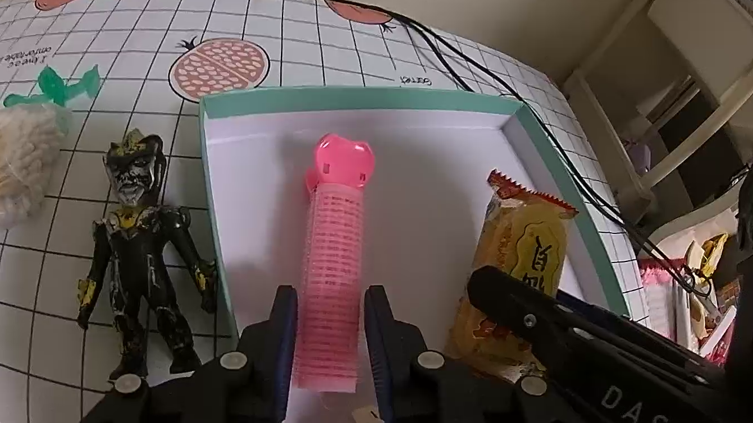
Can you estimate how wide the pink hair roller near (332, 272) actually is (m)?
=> Somewhere near 0.023 m.
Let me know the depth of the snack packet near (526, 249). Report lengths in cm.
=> 13.3 cm, roughly.
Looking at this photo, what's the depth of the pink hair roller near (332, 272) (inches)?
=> Close to 5.0 in.
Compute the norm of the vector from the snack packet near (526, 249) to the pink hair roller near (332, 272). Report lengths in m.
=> roughly 0.086 m
